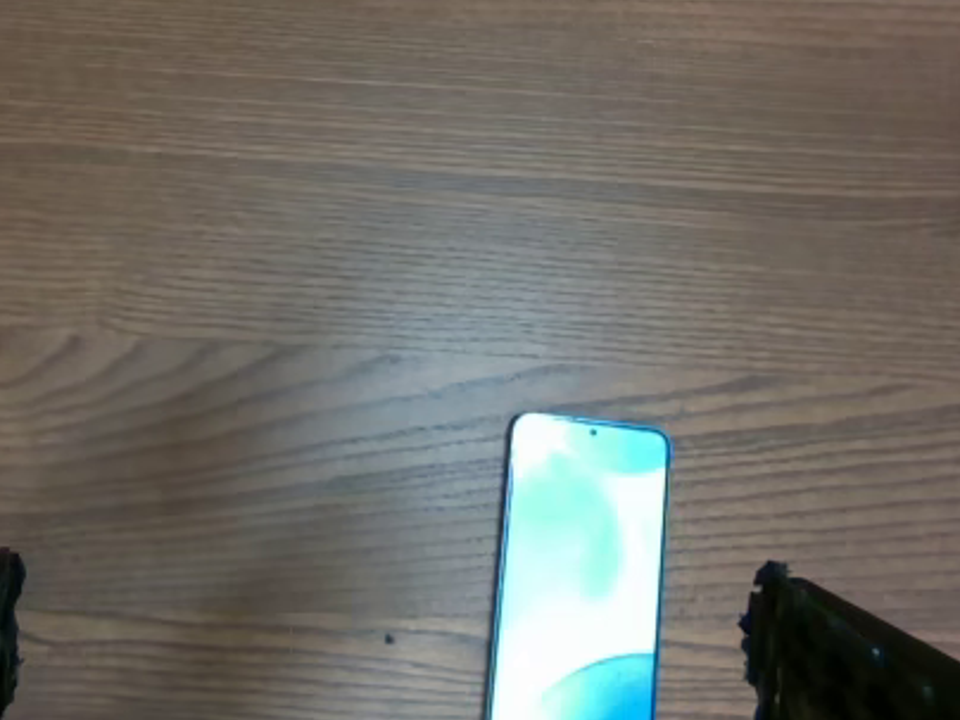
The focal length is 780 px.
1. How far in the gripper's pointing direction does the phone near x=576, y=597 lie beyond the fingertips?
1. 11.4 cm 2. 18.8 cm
2
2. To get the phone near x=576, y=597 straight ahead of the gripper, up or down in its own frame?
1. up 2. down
2
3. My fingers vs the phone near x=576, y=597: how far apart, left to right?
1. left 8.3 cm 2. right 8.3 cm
2
